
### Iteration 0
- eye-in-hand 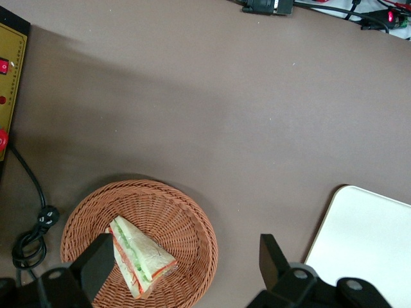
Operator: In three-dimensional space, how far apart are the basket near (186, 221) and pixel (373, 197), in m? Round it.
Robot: They're about 0.40 m apart.
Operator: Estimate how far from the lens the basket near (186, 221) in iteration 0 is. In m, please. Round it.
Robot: That's 0.51 m.

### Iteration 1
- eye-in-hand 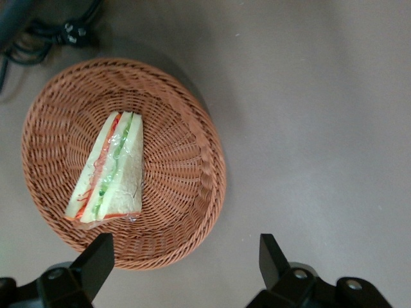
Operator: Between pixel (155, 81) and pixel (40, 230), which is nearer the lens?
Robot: Pretty sure it's pixel (155, 81).
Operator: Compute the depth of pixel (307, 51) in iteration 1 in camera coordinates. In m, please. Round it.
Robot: It's about 0.31 m away.
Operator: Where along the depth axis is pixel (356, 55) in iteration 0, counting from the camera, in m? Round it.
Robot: It's roughly 0.48 m from the lens.

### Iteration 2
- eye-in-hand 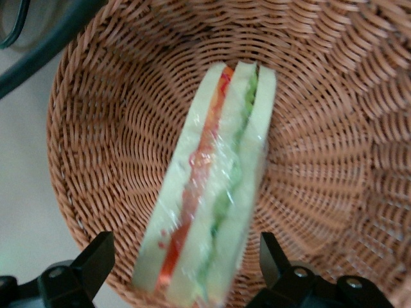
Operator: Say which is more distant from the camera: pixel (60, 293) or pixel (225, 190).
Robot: Pixel (225, 190) is the more distant one.

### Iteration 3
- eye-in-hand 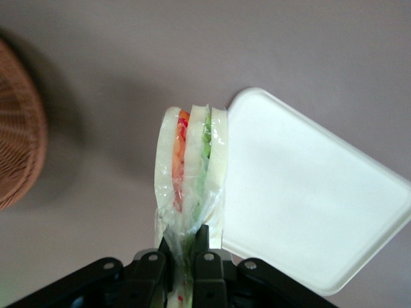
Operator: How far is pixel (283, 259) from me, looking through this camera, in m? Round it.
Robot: It's 0.47 m away.
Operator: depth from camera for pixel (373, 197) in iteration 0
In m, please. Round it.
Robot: Pixel (373, 197) in iteration 0 sits about 0.53 m away.

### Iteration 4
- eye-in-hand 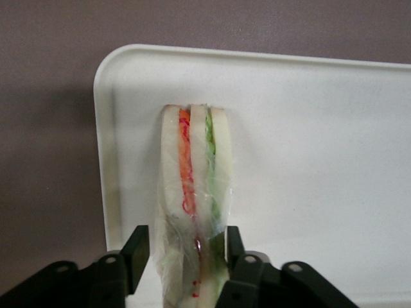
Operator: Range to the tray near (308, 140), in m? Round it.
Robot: It's roughly 0.22 m from the lens.
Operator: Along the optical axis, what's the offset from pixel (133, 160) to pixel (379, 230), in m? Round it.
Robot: Depth difference is 0.05 m.
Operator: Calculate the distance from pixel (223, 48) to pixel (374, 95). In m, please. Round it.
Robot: Around 0.14 m.
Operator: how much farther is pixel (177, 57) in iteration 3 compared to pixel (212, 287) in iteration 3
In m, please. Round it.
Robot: 0.26 m.
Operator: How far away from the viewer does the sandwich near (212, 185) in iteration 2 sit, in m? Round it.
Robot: Depth: 0.13 m.
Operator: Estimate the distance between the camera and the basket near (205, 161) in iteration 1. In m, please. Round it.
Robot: 0.34 m or so.
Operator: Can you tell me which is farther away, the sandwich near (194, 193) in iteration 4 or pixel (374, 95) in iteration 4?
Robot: Looks like pixel (374, 95) in iteration 4.
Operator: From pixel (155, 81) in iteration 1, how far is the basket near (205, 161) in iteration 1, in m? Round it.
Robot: They're about 0.12 m apart.
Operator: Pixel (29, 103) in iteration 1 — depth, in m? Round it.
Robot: The depth is 0.39 m.
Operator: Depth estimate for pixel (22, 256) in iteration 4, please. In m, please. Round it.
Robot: Looks like 0.23 m.
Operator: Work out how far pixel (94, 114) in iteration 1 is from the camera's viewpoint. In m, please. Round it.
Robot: Close to 0.37 m.
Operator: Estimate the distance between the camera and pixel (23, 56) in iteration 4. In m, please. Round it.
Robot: About 0.18 m from the camera.
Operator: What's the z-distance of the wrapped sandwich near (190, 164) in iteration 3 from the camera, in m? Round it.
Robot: I'd say 0.15 m.
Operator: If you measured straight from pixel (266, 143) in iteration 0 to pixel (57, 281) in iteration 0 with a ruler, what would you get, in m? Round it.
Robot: It comes to 0.45 m.
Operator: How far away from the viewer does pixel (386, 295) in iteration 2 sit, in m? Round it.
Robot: Close to 0.16 m.
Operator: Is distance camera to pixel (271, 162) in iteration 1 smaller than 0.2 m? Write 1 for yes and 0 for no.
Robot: 0
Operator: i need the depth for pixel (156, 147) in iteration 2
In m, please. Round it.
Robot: Roughly 0.23 m from the viewpoint.
